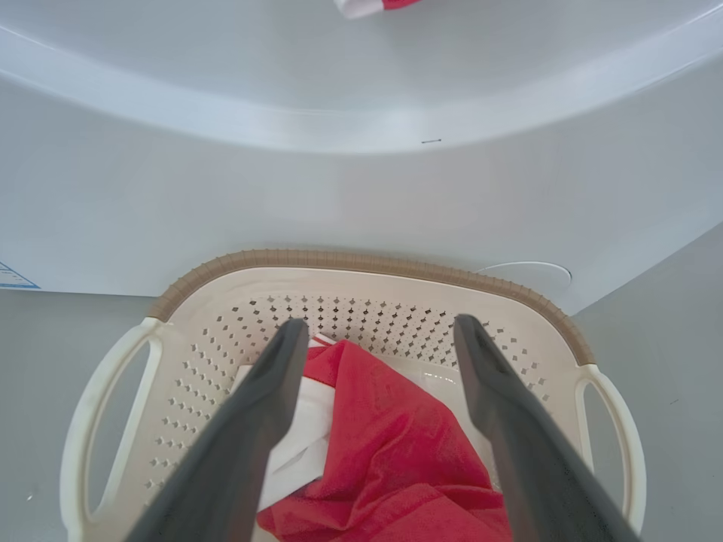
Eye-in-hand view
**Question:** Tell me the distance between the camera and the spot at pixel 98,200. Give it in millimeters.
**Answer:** approximately 221 mm

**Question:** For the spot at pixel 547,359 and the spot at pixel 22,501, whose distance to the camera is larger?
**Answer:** the spot at pixel 22,501

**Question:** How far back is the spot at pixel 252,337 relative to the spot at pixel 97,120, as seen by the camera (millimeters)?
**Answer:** approximately 133 mm

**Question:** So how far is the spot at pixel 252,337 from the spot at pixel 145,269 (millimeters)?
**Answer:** approximately 98 mm

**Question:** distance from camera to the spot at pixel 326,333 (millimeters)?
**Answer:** approximately 346 mm

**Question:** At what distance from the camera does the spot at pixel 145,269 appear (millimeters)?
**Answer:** approximately 298 mm

